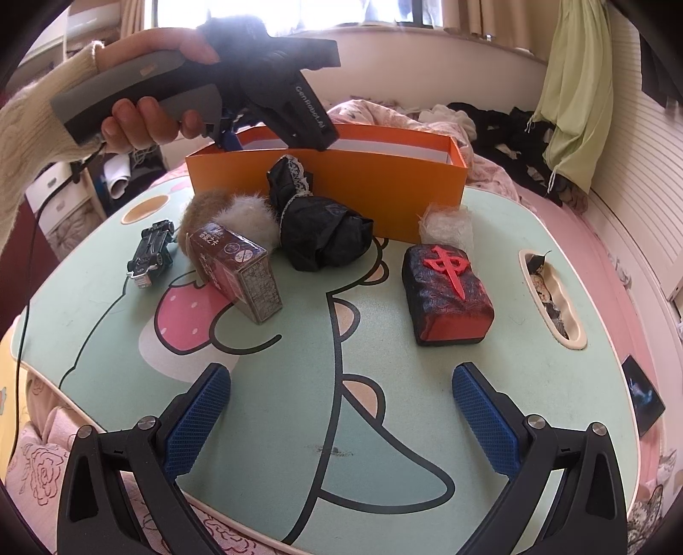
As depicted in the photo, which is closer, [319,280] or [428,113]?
[319,280]

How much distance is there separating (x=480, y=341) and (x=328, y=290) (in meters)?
0.094

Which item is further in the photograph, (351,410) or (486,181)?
(486,181)

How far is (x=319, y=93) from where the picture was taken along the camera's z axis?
1.135 meters

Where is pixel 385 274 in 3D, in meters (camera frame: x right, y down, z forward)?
(0.028, -0.010, 0.170)

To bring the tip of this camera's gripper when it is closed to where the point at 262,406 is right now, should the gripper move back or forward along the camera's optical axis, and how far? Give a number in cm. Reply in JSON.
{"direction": "back", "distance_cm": 2.3}

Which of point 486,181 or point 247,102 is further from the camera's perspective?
point 486,181

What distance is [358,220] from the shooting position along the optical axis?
6.12 inches

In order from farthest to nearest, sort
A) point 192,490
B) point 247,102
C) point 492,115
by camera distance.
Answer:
1. point 492,115
2. point 247,102
3. point 192,490

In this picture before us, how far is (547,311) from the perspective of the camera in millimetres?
148

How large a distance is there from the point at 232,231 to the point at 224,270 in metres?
0.024

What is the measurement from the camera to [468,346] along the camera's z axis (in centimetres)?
12.7

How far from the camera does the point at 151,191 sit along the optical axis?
32.8 centimetres

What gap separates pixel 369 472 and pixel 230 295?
0.118 m

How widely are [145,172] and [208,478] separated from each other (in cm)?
195.9

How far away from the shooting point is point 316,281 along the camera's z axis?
0.166 metres

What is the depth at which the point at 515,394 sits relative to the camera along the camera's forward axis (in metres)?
0.104

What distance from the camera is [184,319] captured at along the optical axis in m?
0.143

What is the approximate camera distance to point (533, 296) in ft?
0.496

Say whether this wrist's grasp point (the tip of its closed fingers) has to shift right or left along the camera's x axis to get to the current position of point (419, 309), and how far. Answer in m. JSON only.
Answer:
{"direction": "right", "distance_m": 0.037}

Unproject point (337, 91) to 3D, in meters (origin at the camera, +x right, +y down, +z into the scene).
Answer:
(-0.022, -1.053, 1.108)

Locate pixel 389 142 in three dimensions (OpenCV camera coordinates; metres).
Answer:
(0.054, -0.165, 0.259)

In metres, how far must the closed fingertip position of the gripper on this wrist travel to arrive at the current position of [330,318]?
0.027

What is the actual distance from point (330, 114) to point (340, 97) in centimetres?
78.2

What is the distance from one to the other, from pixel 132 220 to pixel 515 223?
18.23 inches

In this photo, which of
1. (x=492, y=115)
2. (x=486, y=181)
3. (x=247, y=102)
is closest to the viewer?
(x=247, y=102)

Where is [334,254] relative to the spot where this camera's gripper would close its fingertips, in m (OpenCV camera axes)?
(-0.006, -0.058, 0.030)
